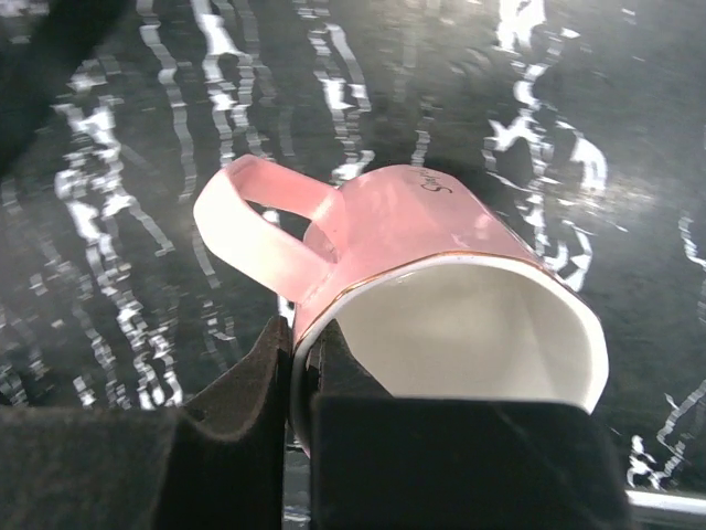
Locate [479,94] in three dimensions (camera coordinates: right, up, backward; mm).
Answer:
(59, 80, -229)

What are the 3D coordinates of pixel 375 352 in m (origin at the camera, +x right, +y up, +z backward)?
(0.008, -0.030, -0.165)

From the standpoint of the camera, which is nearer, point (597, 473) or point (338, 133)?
point (597, 473)

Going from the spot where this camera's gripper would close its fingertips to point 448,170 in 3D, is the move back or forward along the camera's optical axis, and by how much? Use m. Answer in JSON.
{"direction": "forward", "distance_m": 0.098}

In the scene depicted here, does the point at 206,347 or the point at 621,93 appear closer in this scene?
the point at 621,93

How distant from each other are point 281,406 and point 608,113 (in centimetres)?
20.6

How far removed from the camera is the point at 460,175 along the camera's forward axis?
0.245 m

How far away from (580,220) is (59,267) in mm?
348

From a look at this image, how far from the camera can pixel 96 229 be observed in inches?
12.63

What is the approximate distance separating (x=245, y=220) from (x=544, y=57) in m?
0.170

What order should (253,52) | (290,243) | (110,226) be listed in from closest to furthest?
(290,243)
(253,52)
(110,226)

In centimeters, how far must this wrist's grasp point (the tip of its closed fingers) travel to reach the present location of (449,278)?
5.6

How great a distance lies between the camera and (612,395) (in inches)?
10.67

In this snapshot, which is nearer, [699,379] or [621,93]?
[621,93]

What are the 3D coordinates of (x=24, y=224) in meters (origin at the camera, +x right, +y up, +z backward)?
(-0.242, 0.030, -0.338)

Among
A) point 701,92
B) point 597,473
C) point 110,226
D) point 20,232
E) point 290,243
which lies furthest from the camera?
point 20,232

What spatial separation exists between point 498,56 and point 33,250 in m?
0.340

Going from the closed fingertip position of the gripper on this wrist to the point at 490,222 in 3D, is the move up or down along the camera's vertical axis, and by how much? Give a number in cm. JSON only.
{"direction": "up", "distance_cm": 3.1}

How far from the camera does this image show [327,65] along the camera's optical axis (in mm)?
241

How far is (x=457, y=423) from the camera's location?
33 mm

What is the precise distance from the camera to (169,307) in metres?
0.332

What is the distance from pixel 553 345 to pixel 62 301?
359 mm

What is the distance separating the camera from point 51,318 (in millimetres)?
368

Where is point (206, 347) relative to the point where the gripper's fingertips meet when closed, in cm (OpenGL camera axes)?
(-8.9, -4.0, -18.8)

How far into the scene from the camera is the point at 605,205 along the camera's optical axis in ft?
0.767

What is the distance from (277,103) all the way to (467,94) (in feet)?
0.322

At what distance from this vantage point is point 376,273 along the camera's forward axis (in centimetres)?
10.8
